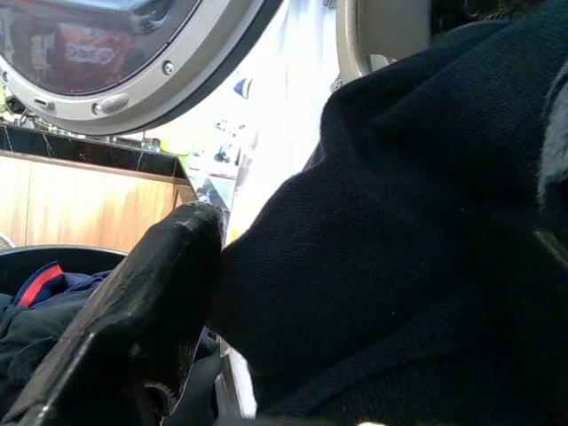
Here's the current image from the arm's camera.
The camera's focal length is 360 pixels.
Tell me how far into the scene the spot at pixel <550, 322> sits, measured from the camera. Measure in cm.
In this image, the depth of the spot at pixel <550, 322> is roughly 6.6 cm.

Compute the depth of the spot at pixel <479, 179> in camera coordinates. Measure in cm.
From the look of it, the spot at pixel <479, 179> is 8.9 cm from the camera.

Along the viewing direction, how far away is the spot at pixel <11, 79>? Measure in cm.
The distance from the camera to the spot at pixel <11, 79> is 30.5 cm.

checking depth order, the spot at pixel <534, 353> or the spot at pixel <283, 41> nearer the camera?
Looking at the spot at pixel <534, 353> and the spot at pixel <283, 41>, the camera sits closer to the spot at pixel <534, 353>.

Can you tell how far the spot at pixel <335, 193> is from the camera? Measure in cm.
From the lens, the spot at pixel <335, 193> is about 8.8 cm away.

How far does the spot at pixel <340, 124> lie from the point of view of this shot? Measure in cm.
The camera depth at the spot at pixel <340, 124> is 9.8 cm.

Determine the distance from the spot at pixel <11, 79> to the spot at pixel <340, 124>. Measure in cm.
The spot at pixel <11, 79> and the spot at pixel <340, 124> are 33.8 cm apart.

